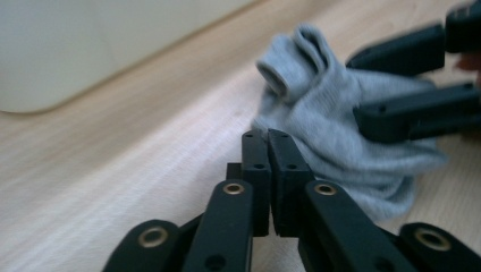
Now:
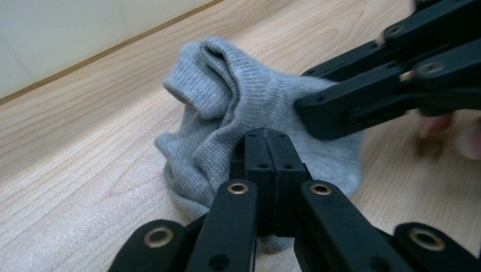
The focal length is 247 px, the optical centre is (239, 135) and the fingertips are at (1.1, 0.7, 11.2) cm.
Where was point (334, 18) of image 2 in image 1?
[387, 12]
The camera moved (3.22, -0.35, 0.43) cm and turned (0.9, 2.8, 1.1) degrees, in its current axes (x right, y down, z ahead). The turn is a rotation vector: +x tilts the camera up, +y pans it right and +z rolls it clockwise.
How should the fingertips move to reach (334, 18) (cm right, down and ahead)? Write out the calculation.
Same point in image 1: (387, 12)
Lens distortion: small
Without the rotation = (387, 12) rotated by (-0.9, -2.8, -1.1) degrees = (368, 17)
Disparity in x = 368 - 334 = 34 px
Pixels from centre = 368 - 239 = 129 px
Depth = (focal length * move right - pixels from centre * move ahead) / disparity = (247 * 3.22 - 129 * 0.43) / 34 = (795.34 - 55.47) / 34 = 739.87 / 34 = 21.8 cm
Right of the camera ≈ 8.5 cm
Down from the camera ≈ -10.5 cm
From the fingertips = (right, down, depth) - fingertips = (8.5, -10.5, 21.8) - (1.1, 0.7, 11.2) = (7.4, -11.2, 10.6) cm
Would the fingertips close on that exact spot? no
